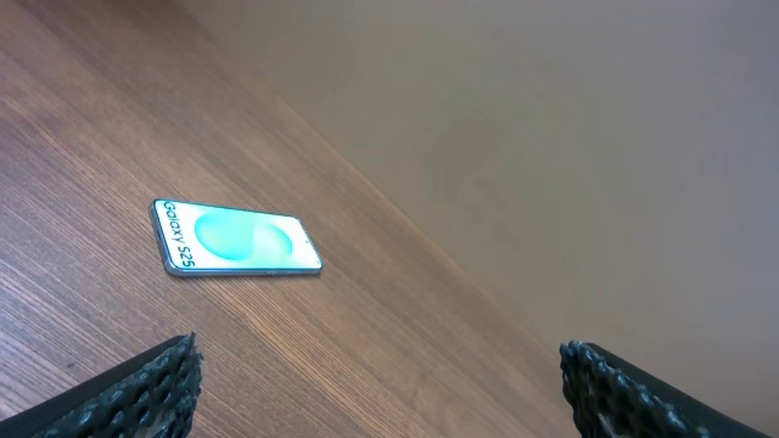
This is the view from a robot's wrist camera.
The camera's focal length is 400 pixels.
- How far do the arm's fingertips sit from the phone at [220, 241]? No need to be exact. Write numbers in words.
- Ten inches
